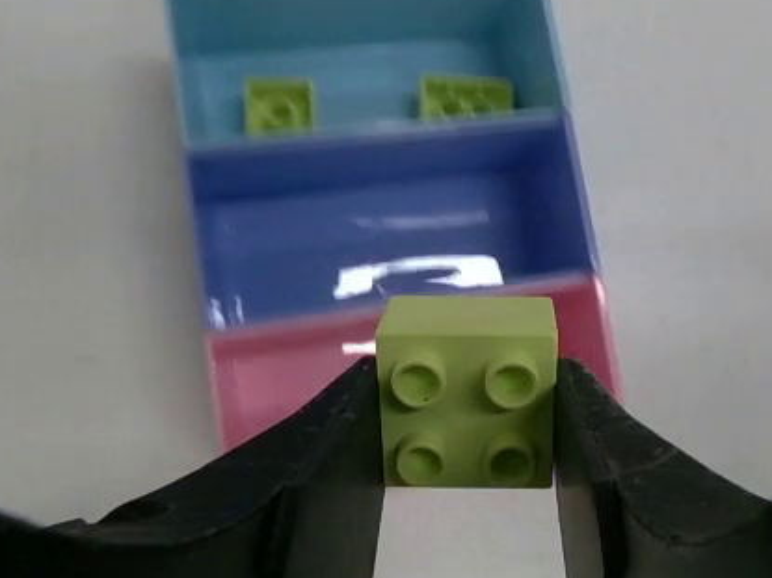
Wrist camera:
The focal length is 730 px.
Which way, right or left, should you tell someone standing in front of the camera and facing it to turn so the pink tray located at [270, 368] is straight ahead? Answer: right
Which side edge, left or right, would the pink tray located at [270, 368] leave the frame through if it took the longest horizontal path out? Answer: right
